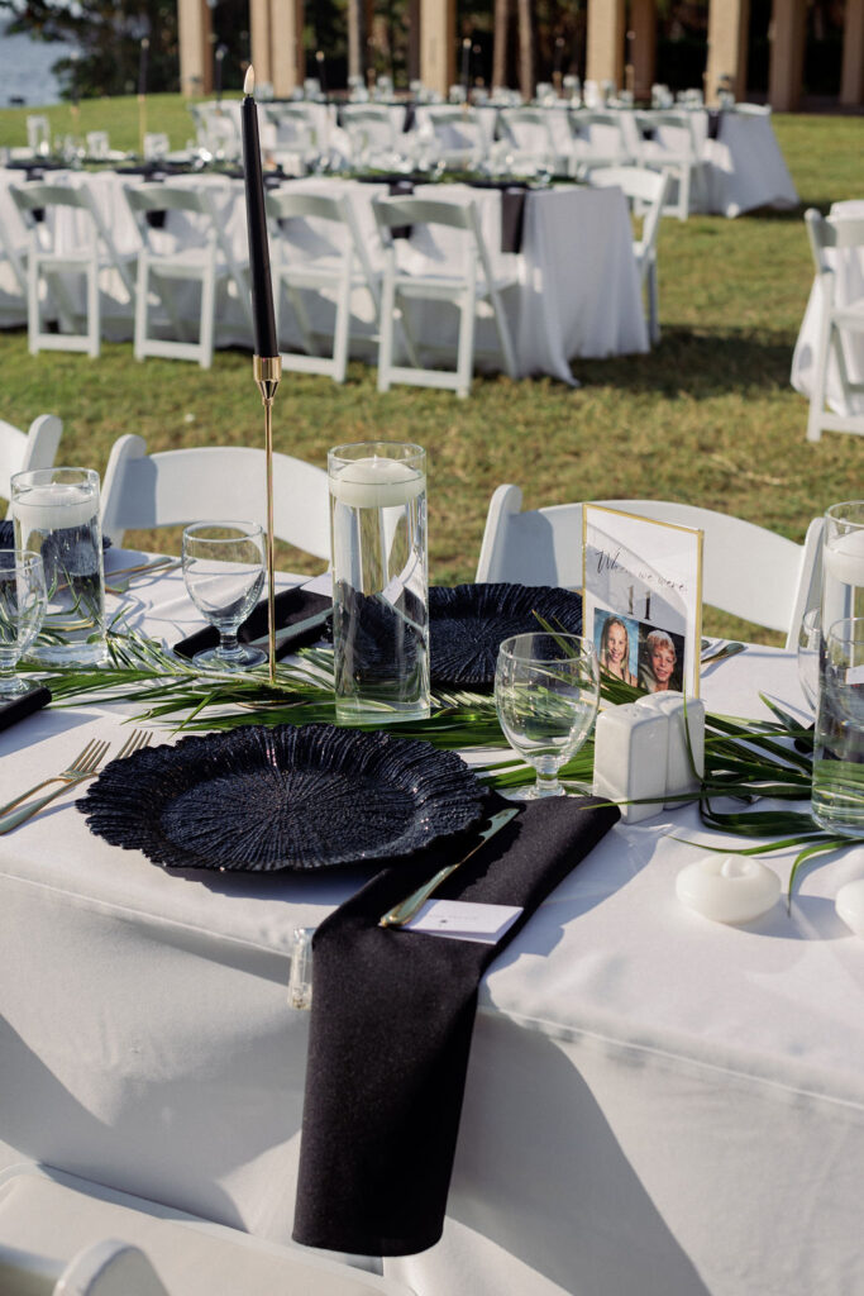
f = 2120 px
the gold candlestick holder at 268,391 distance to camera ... 7 feet
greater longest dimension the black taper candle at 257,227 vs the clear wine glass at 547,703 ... the black taper candle
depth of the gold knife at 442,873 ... 6 feet
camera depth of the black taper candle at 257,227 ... 6 feet
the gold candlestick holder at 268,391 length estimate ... 1 foot
